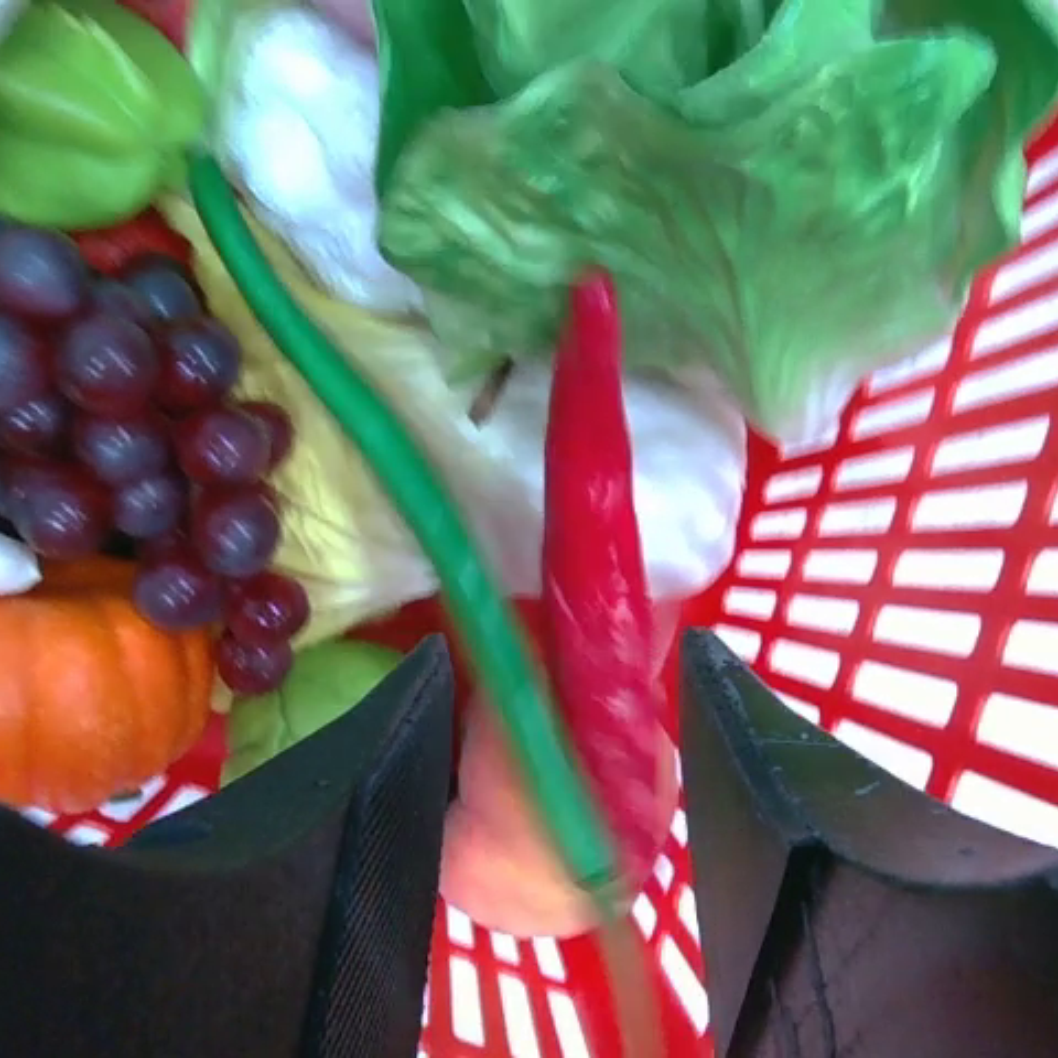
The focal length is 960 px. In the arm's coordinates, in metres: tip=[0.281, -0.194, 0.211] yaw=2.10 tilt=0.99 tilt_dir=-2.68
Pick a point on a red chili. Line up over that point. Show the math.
Red chili: at (596, 552)
Spot straight below the gripper: (551, 651)
Error right in the picture ≈ 0.008 m
Error up in the picture ≈ 0.020 m
Picture right, in the arm's axes = (cos(yaw), sin(yaw)) = (cos(2.10), sin(2.10)) = (-0.505, 0.863)
Picture up, in the arm's axes = (-sin(yaw), cos(yaw)) = (-0.863, -0.505)
Move = error right · picture right + error up · picture up = 0.008 · (-0.505, 0.863) + 0.020 · (-0.863, -0.505) = (-0.021, -0.003) m
Goal = tip + move = (0.281, -0.194) + (-0.021, -0.003) = (0.260, -0.197) m
Distance to move = √((-0.021)² + (-0.003)²) = 0.021 m
Lined up before moving (within 0.02 m)? 0.021 ≥ 0.02, so no
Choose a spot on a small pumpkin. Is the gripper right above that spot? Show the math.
Small pumpkin: at (29, 695)
Spot straight below the gripper: (551, 651)
Error right in the picture ≈ -0.116 m
Error up in the picture ≈ -0.010 m
Picture right, in the arm's axes = (cos(yaw), sin(yaw)) = (cos(2.10), sin(2.10)) = (-0.505, 0.863)
Picture up, in the arm's axes = (-sin(yaw), cos(yaw)) = (-0.863, -0.505)
Move = error right · picture right + error up · picture up = -0.116 · (-0.505, 0.863) + (-0.010) · (-0.863, -0.505) = (0.067, -0.095) m
Goal = tip + move = (0.281, -0.194) + (0.067, -0.095) = (0.348, -0.289) m
Distance to move = √(0.067² + (-0.095)²) = 0.116 m
Lined up (within 0.02 m)? 0.116 ≥ 0.02, so no
